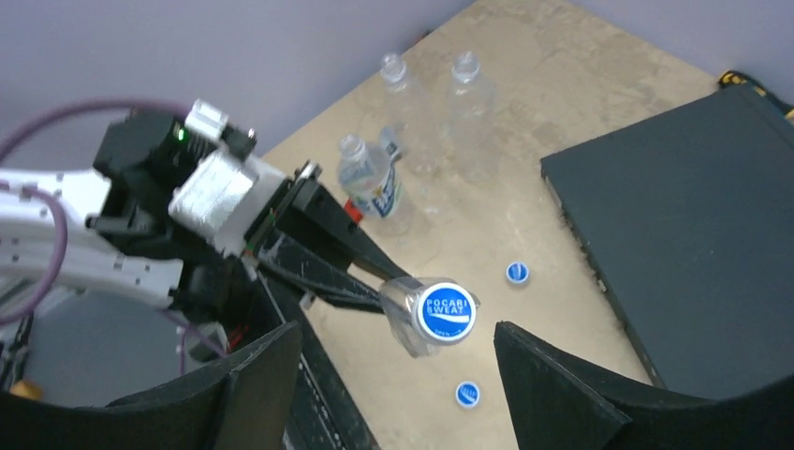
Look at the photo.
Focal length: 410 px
Starting a slow downward pan at the top of the picture, which would a viewer see before the other: the blue cap at <467, 393> or the bottle at <472, 91>?
A. the bottle
B. the blue cap
Answer:
A
Does a band rising from the image's bottom edge touch the bottle at <472, 91> before it touches the blue cap at <467, 393>?
A. no
B. yes
Answer:
A
